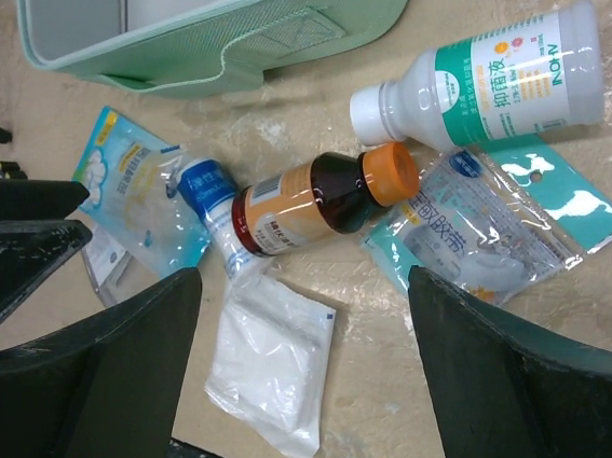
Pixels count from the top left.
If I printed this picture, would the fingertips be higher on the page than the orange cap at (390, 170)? No.
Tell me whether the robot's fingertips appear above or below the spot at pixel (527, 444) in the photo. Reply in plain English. The robot's fingertips appear above the spot at pixel (527, 444) in the photo.
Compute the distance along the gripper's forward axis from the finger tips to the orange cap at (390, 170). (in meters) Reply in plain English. The along-axis distance from the fingertips to the orange cap at (390, 170) works out to 0.062 meters.
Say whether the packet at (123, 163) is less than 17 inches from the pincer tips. yes
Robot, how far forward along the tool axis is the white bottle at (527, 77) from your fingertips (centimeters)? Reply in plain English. In the gripper's forward direction, the gap from the tips to the white bottle at (527, 77) measures 5.6 centimeters.
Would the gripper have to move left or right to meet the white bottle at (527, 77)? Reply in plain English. In this image, the white bottle at (527, 77) sits on the gripper's right.
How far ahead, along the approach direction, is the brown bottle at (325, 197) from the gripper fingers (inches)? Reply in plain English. In the gripper's forward direction, the gap from the tips to the brown bottle at (325, 197) measures 2.4 inches.
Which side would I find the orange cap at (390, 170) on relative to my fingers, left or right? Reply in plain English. With the gripper as reference, the orange cap at (390, 170) sits to the right.
